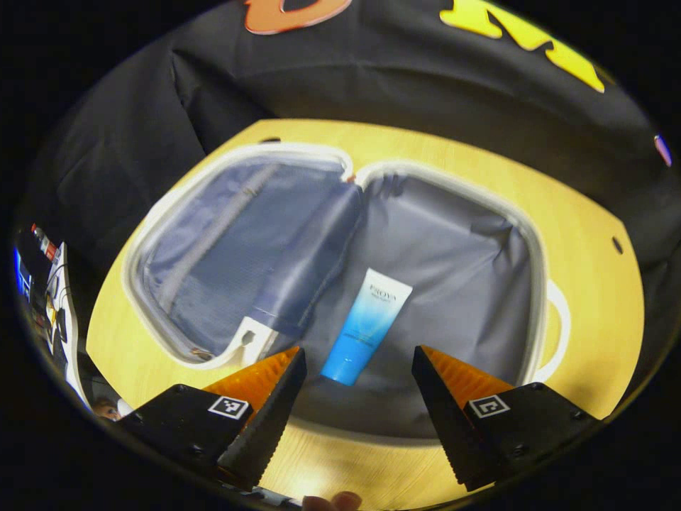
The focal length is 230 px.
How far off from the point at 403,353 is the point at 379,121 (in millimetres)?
473

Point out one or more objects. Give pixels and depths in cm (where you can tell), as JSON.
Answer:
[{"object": "blue tube", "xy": [366, 326]}, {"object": "suitcase", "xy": [336, 269], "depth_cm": 19.2}, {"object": "bench", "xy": [591, 284]}]

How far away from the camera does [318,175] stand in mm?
249

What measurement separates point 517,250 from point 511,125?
0.320m

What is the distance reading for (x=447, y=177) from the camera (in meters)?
0.213

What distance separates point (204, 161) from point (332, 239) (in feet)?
1.337

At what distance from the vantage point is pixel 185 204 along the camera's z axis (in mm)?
229

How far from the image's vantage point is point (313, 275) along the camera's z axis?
167mm

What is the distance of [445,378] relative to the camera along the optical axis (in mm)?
89

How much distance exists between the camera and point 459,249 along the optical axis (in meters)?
0.225

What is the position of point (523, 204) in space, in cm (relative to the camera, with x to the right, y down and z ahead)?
(30.6, -10.2, 27.7)

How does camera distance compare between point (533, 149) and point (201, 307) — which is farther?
point (533, 149)

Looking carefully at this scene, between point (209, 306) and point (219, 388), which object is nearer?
point (219, 388)

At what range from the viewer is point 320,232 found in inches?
7.11

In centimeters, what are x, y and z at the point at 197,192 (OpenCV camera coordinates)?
(-18.8, -9.2, 23.9)

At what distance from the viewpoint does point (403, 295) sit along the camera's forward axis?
195 mm

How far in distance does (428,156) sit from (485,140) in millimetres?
152

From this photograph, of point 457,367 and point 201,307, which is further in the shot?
point 201,307
